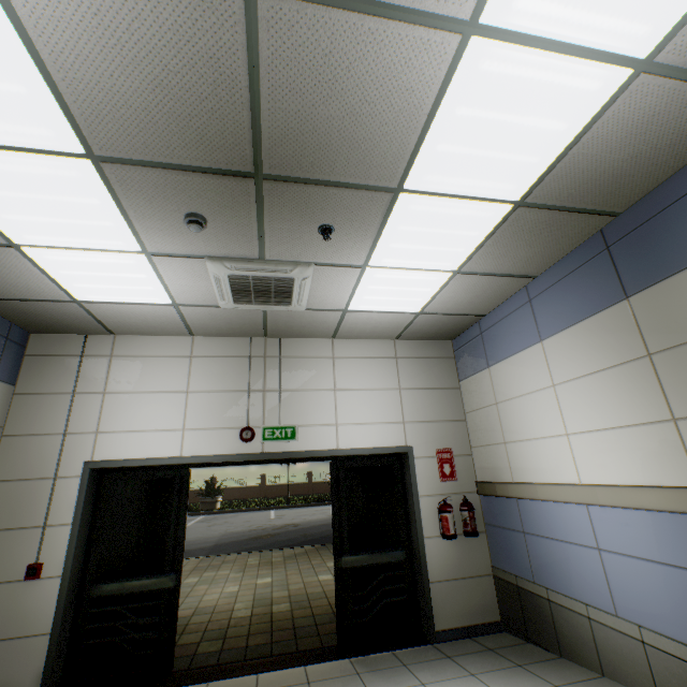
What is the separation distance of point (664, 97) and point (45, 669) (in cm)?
683

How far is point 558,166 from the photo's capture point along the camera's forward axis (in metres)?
2.40

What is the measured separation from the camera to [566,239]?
3.21 m

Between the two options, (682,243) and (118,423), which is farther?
(118,423)

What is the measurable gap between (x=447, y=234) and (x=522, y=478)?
2987mm

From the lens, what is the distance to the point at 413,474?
4.75 m

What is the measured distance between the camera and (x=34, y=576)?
3611 millimetres

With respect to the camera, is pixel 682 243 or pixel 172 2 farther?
pixel 682 243

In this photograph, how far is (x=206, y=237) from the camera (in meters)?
2.89

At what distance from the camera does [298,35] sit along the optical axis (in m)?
1.60

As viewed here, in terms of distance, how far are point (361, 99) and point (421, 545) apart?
15.8 ft

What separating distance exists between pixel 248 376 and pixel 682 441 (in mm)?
4457

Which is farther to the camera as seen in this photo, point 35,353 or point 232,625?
point 232,625

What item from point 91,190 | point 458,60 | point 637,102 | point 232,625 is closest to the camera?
point 458,60

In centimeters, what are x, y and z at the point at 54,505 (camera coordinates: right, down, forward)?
(-329, 184, 390)

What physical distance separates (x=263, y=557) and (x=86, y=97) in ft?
32.4

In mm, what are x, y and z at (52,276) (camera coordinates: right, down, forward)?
(-2792, -643, 3291)

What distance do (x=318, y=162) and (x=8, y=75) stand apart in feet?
5.22

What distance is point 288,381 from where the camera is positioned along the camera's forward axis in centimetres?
491

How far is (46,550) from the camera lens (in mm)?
3750

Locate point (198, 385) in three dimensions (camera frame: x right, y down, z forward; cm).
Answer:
(-197, 57, 466)

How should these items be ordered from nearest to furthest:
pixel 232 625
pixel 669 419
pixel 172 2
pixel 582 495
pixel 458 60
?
1. pixel 172 2
2. pixel 458 60
3. pixel 669 419
4. pixel 582 495
5. pixel 232 625

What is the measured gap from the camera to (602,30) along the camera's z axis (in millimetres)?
1647
